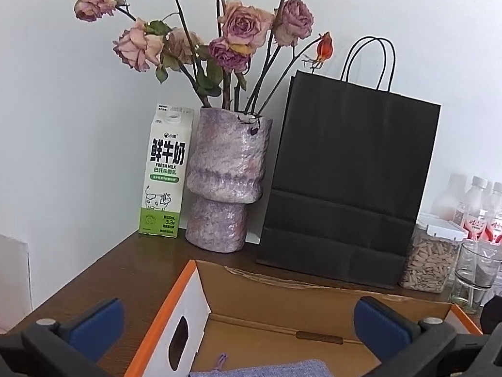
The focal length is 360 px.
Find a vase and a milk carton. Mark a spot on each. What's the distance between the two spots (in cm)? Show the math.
Vase: at (225, 173), depth ~ 57.8 cm
Milk carton: at (171, 127), depth ~ 60.2 cm
Difference in the image plane ~ 12.5 cm
Depth difference = 60.2 - 57.8 = 2.4 cm
Total distance = sqrt(difference in the image plane**2 + depth difference**2) = sqrt(12.5**2 + 2.4**2) = 12.7 cm
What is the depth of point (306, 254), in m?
0.596
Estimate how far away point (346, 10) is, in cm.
59.5
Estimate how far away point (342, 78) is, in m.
0.614
